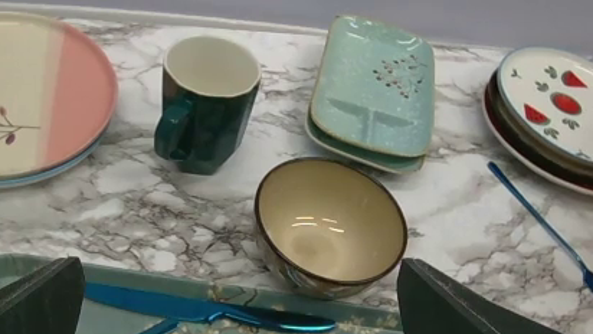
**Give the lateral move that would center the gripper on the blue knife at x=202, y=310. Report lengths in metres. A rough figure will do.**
0.04 m to the left

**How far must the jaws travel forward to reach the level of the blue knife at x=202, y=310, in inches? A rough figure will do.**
6 in

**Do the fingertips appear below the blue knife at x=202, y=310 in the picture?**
no

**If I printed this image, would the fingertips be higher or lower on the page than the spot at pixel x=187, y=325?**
higher

